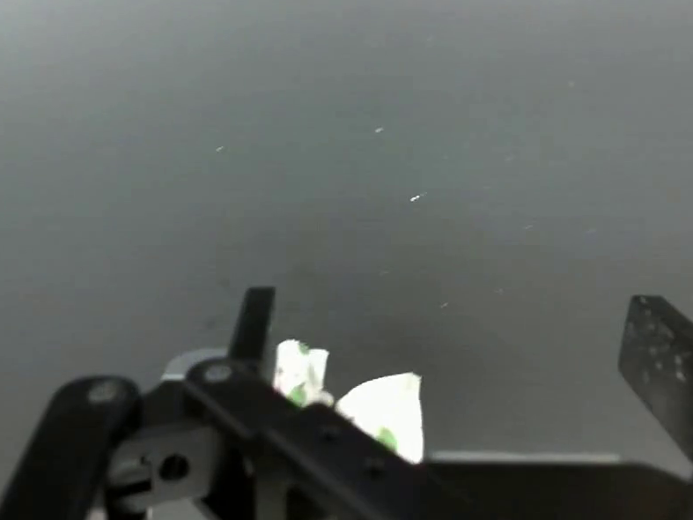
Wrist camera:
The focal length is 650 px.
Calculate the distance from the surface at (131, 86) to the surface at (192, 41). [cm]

5.7

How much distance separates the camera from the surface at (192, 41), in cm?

46.5

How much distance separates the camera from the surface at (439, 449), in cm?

57.6

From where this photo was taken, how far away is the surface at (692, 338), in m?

0.136

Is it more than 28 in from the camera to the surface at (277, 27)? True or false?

false

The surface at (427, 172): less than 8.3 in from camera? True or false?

false

